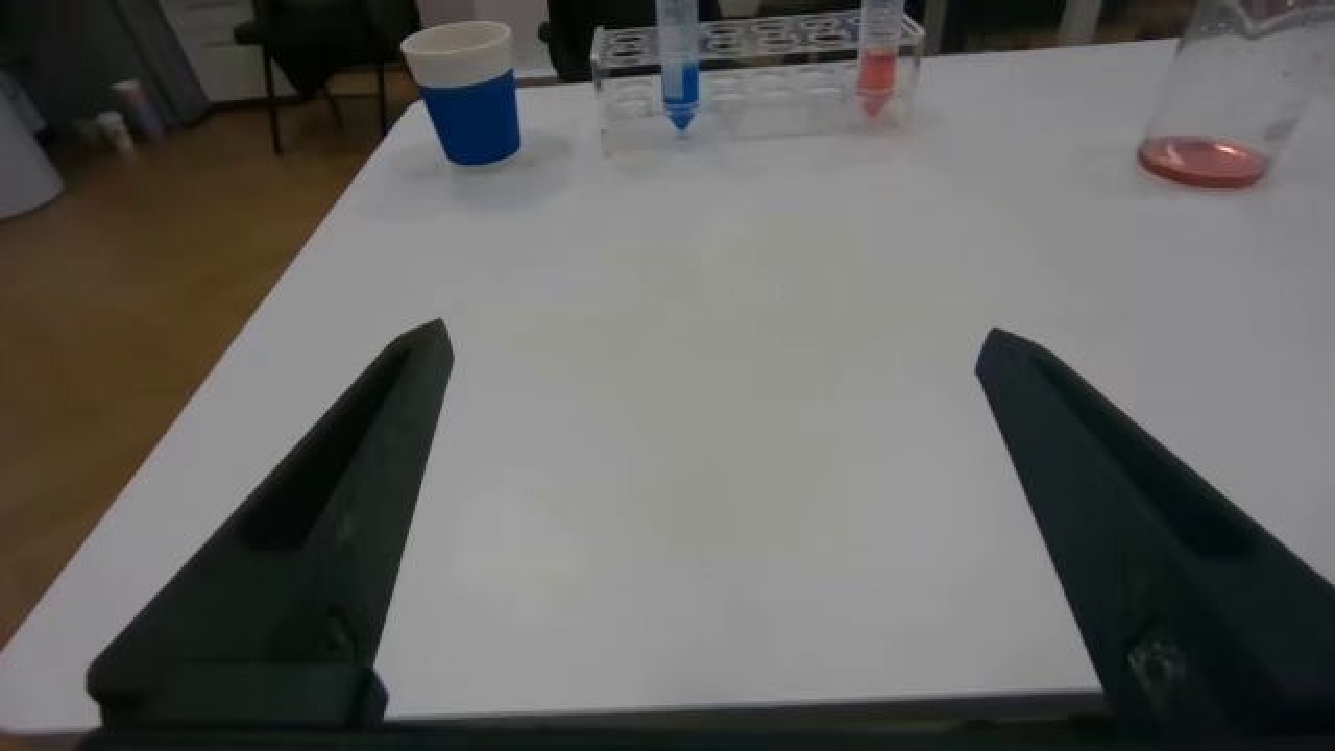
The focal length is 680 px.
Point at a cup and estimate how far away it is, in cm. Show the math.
Location: (480, 115)
Edges: (423, 97), (514, 89)
Apparent size = sqrt((514 - 423)^2 + (97 - 89)^2) = 91 px
True size: about 6.5 cm
Depth = focal length * true size / apparent size = 680 * 6.5 / 91 = 48.6 cm
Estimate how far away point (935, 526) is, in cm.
25.9
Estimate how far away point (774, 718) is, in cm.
21.8
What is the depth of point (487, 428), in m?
0.314
